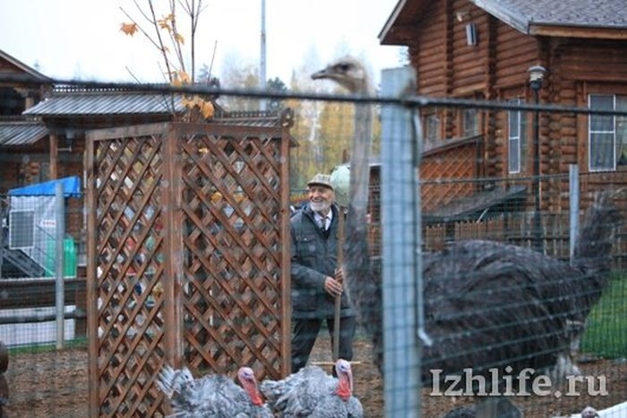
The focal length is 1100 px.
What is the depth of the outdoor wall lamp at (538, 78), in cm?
1496.1
